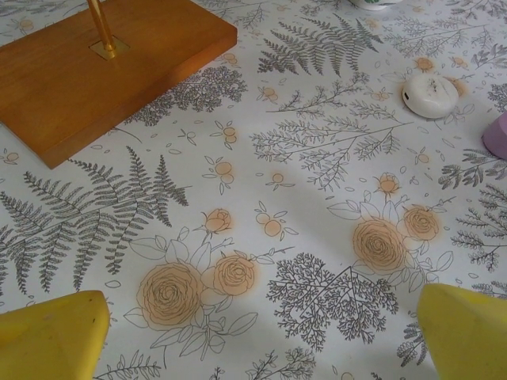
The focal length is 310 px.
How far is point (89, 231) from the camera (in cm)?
20.7
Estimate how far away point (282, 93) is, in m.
0.290
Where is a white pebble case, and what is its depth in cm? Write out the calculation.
Position in the image: (429, 95)
Edges: (405, 83), (454, 107)
Size in pixels = sqrt((454 - 405)**2 + (107 - 83)**2) = 55 px
True size ~ 4.9 cm
Depth = focal length * true size / size in pixels = 310 * 4.9 / 55 = 27.6 cm
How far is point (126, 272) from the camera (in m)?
0.196
